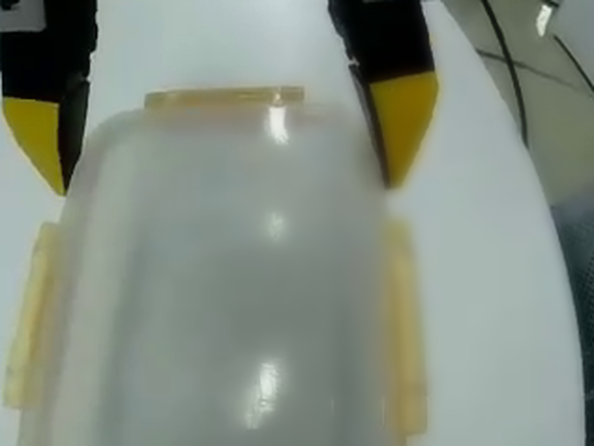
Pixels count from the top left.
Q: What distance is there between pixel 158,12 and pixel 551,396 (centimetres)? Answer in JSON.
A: {"value_cm": 42.3}
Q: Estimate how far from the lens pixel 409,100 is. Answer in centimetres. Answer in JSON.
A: {"value_cm": 11.4}
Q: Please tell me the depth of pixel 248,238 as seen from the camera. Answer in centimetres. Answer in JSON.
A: {"value_cm": 12.5}
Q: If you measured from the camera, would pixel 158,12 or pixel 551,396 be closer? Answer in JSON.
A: {"value": "pixel 551,396"}
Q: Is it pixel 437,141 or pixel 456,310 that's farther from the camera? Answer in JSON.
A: {"value": "pixel 437,141"}
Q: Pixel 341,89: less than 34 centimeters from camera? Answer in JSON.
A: {"value": true}
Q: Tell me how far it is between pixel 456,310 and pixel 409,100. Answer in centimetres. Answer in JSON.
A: {"value_cm": 11.5}
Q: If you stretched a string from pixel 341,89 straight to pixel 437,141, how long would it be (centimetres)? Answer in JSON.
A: {"value_cm": 7.3}
